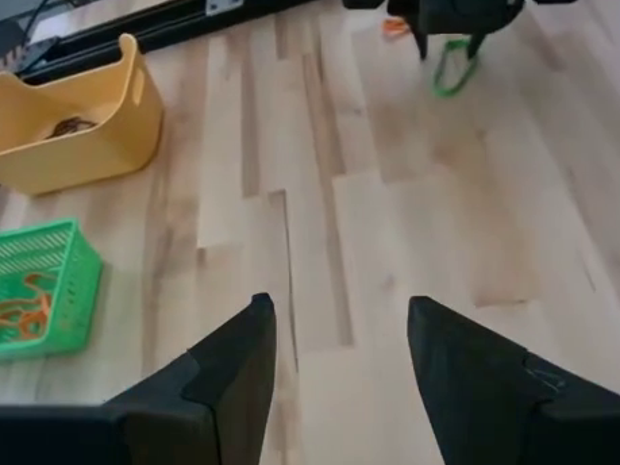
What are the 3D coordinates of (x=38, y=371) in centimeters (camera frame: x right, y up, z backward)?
(-23.7, -12.1, -37.3)

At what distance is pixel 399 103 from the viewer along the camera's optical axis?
42.2 centimetres

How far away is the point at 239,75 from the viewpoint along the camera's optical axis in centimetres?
50.5

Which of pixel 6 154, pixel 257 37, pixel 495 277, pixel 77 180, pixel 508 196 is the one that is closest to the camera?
pixel 495 277

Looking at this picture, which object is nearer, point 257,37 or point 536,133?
point 536,133

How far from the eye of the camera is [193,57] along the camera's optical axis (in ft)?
1.79

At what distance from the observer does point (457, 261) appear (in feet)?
1.08

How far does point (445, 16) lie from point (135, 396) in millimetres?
330

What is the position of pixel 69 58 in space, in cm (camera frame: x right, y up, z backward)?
(-32.6, 23.5, -58.6)

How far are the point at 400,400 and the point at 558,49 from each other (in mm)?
349

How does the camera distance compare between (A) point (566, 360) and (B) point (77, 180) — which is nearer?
(A) point (566, 360)

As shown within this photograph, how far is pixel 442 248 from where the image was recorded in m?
0.34

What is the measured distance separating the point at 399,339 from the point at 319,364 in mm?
60

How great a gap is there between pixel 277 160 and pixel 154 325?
0.617 feet

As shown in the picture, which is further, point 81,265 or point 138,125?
point 138,125

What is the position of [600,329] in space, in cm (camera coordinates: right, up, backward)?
(18.6, -6.2, -28.0)

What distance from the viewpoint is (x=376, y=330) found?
12.48 inches

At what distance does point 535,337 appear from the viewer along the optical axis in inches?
11.32

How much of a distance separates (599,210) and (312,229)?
21.6 centimetres

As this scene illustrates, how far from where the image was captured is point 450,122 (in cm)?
39.5

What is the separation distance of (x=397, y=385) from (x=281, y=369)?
0.277ft

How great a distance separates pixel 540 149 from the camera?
357mm

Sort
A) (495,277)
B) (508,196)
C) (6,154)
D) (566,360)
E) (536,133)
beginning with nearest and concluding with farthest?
(566,360) < (495,277) < (508,196) < (536,133) < (6,154)
